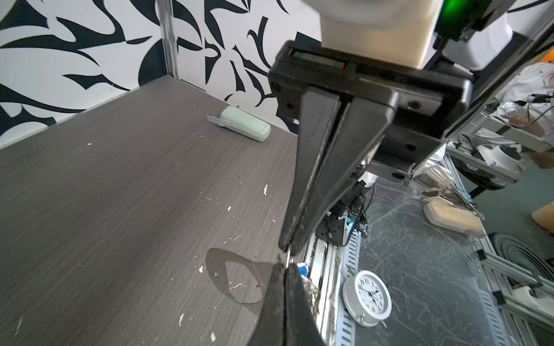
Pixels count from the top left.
In this image, the depth of the white clock located at x=366, y=296 is roughly 382 mm.
The true width of the white clock located at x=366, y=296 is 91 mm.
